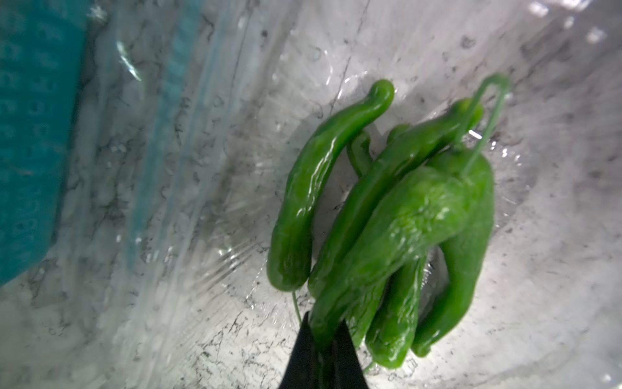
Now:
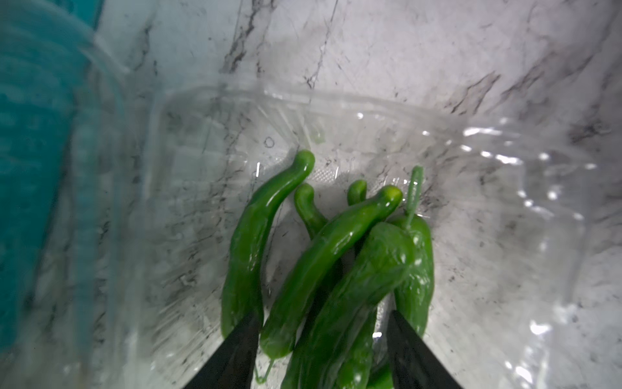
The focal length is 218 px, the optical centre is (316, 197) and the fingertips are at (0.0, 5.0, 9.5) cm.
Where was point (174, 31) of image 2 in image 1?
out of view
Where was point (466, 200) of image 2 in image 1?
[545, 138]
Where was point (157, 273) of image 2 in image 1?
[188, 198]
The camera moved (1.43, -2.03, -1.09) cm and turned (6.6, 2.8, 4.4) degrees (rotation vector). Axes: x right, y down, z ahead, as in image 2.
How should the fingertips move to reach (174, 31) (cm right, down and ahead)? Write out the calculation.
In image 1: out of view, so can't triangulate
Depth ≈ 10.5 cm
Right of the camera ≈ -6.9 cm
Down from the camera ≈ -7.5 cm
Offset = (right, down, depth) - fingertips = (-6.9, -7.5, 10.5) - (0.0, 5.0, 9.5) = (-6.9, -12.5, 1.0) cm
Between the fingers? no
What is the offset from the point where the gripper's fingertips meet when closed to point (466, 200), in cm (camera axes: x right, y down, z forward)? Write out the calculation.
In image 1: (545, 138)
Lens distortion: small
With the camera's turn undone = (545, 138) rotated by (-6.6, -2.8, -4.4) degrees = (514, 151)
Parallax in y = 151 - 200 = -49 px
Pixels from centre = 151 - 197 = -46 px
Depth = (focal length × move down - pixels from centre × move ahead) / parallax = (218 × (-2.03) - (-46) × (-1.09)) / (-49) = (-442.54 - 50.14) / (-49) = -492.68 / (-49) = 10.1 cm
Right of the camera = (x - centre x) × depth / focal length = (466 - 316) × 10.1 / 218 = 6.9 cm
Down from the camera = (y - centre y) × depth / focal length = (200 - 197) × 10.1 / 218 = 0.1 cm
Offset = (right, down, depth) - fingertips = (6.9, 0.1, 10.1) - (0.0, 5.0, 9.5) = (6.9, -4.9, 0.6) cm
Between the fingers? no
